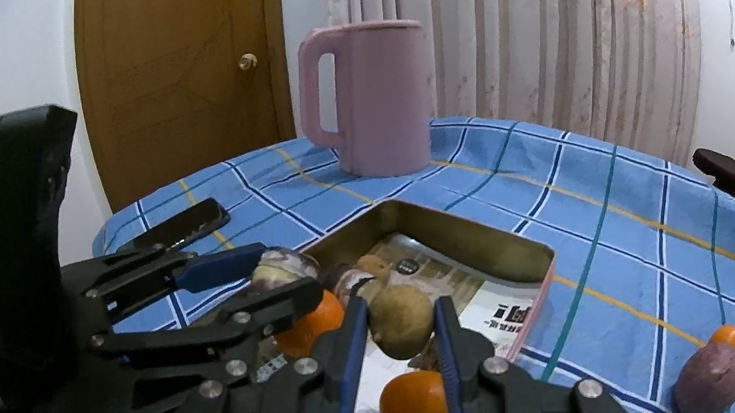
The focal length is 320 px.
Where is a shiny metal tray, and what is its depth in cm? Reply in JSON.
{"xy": [510, 256], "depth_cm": 22.0}
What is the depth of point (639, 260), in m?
0.24
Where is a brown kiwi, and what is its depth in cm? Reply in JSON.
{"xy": [402, 320], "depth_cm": 10.7}
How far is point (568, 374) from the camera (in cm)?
15.8
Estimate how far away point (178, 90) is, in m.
0.77
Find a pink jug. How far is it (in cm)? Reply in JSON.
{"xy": [371, 96], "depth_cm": 38.4}
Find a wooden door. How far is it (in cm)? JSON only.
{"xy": [175, 29], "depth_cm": 66.4}
